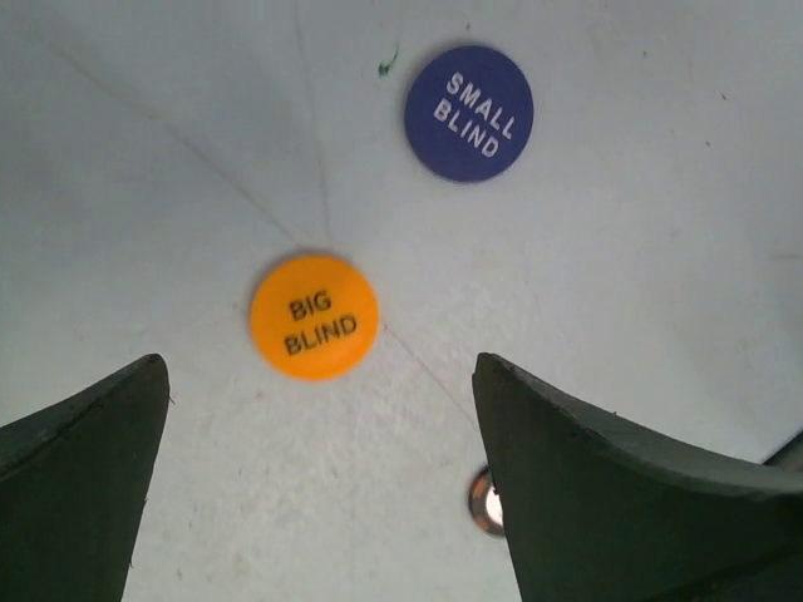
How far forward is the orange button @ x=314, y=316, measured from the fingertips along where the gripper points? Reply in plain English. 45 mm in the pointing direction.
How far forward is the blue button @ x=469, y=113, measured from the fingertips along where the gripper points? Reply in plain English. 95 mm in the pointing direction.
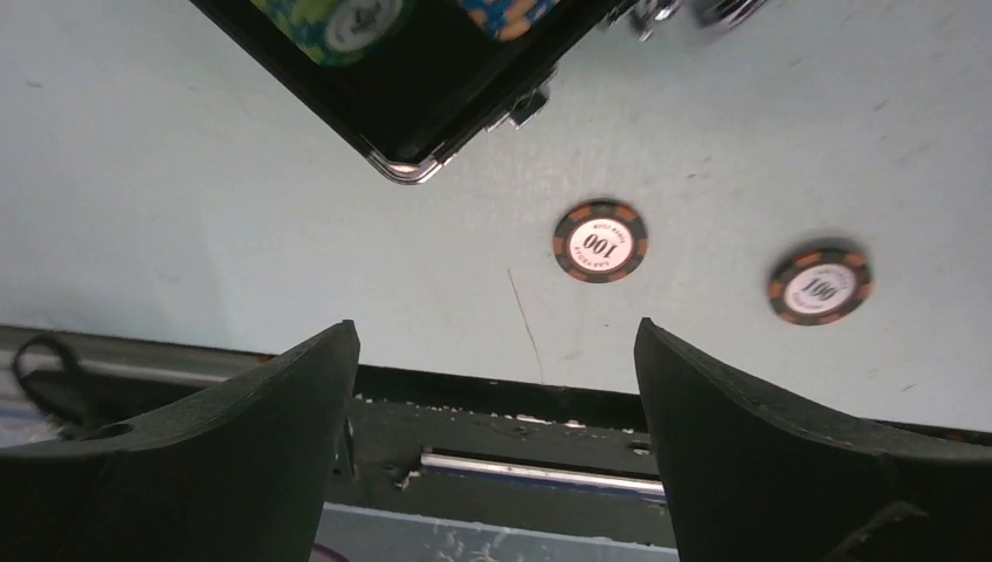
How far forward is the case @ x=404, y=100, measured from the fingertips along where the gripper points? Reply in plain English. 66 mm in the pointing direction.
